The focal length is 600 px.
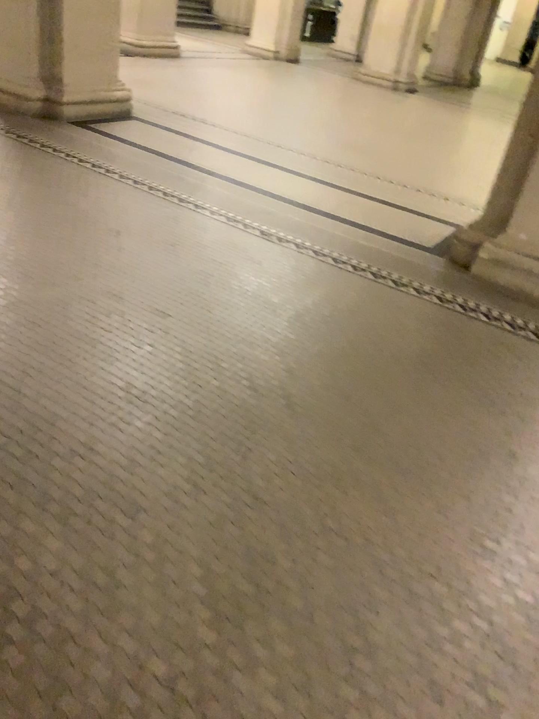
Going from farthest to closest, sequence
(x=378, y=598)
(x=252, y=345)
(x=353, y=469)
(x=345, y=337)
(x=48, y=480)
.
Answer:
(x=345, y=337), (x=252, y=345), (x=353, y=469), (x=48, y=480), (x=378, y=598)

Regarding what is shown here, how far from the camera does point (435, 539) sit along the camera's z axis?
165cm

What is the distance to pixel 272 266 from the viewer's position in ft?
10.1

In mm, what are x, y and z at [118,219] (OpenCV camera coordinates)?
(-820, -722, 3248)

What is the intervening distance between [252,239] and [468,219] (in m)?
1.94

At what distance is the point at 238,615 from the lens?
1345mm

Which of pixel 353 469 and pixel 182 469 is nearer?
pixel 182 469

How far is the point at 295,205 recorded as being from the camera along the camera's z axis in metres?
3.99

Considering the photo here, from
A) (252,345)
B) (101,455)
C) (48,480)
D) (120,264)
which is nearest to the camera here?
(48,480)

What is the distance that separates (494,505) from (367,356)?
2.71 feet

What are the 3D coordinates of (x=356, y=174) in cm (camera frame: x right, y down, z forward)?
(73, -147, 495)

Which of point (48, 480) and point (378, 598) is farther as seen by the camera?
point (48, 480)

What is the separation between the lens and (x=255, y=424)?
1.95m

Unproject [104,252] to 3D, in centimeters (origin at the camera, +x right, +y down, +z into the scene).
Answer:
(-79, -47, 286)

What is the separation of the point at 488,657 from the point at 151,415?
114cm

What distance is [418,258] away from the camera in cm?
354

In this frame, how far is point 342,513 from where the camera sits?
167cm

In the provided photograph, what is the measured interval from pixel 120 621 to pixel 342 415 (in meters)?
1.04

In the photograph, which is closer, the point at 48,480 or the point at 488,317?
the point at 48,480

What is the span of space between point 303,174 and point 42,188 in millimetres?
2046

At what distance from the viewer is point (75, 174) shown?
12.5 feet

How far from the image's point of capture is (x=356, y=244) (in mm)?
3557

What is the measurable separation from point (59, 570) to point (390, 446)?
1.08 metres
